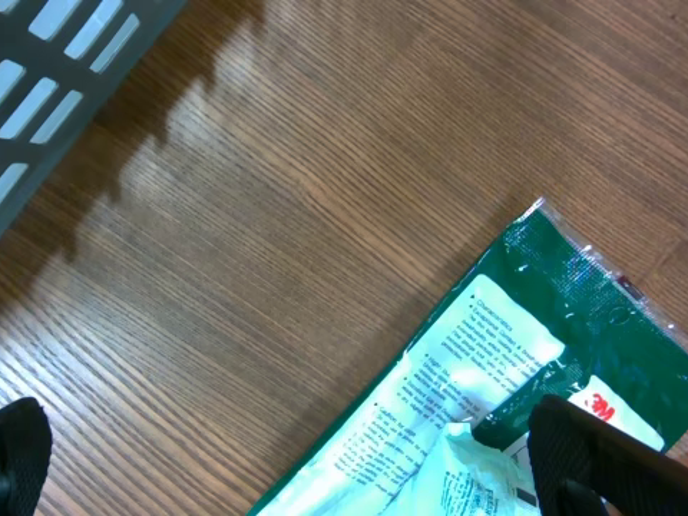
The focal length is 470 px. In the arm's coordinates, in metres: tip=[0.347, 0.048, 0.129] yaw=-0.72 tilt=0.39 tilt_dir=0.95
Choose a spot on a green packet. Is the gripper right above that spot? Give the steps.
Green packet: at (543, 327)
Where the gripper would land: (302, 307)
Offset right in the image ≈ 0.115 m
Offset up in the image ≈ -0.005 m
Image right, in the arm's axes = (cos(yaw), sin(yaw)) = (cos(-0.72), sin(-0.72)) = (0.752, -0.659)
Image up, in the arm's axes = (-sin(yaw), cos(yaw)) = (0.659, 0.752)
Move = offset right × image right + offset up × image up = 0.115 × (0.752, -0.659) + (-0.005) × (0.659, 0.752) = (0.083, -0.080) m
Target = tip + move = (0.347, 0.048) + (0.083, -0.080) = (0.430, -0.032) m
Length of the move = √(0.083² + (-0.080)²) = 0.115 m
Lined up (within 0.02 m)? 0.115 ≥ 0.02, so no
